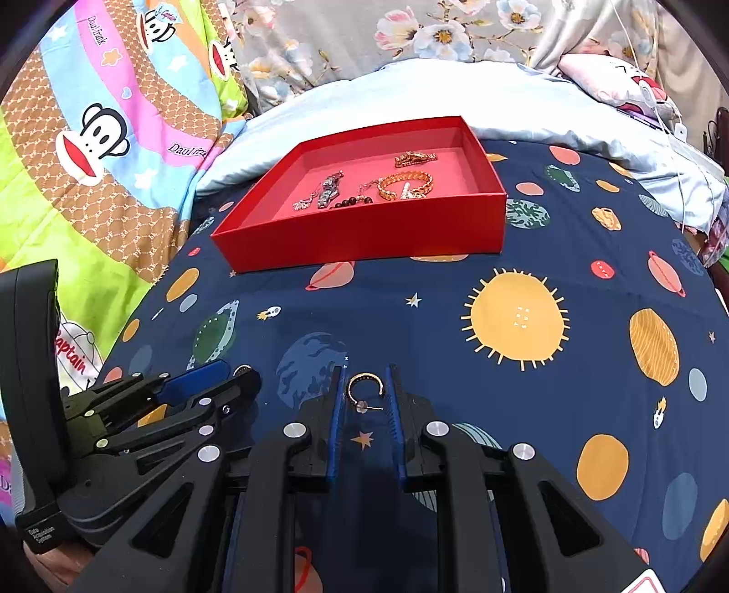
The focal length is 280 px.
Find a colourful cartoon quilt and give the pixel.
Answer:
(90, 159)

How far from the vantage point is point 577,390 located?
0.12 meters

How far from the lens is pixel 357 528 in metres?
0.10

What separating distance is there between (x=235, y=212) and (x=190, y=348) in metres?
0.14

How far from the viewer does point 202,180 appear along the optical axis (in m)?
0.45

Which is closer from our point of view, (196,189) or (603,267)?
(603,267)

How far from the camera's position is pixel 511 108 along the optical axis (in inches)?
14.17

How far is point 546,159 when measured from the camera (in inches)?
10.59

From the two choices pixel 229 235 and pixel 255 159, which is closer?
pixel 229 235

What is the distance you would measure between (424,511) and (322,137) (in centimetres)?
42.9

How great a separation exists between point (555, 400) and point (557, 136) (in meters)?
0.37

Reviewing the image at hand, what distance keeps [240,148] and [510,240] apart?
578mm

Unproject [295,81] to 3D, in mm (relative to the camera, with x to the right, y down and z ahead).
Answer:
(-295, -947, 879)

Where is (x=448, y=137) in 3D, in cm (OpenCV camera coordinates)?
(11.2, -23.0, 32.4)

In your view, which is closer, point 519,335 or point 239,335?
point 519,335

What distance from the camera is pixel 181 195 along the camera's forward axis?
424mm

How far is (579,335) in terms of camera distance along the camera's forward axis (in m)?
0.13

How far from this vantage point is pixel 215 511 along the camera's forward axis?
1.89 inches
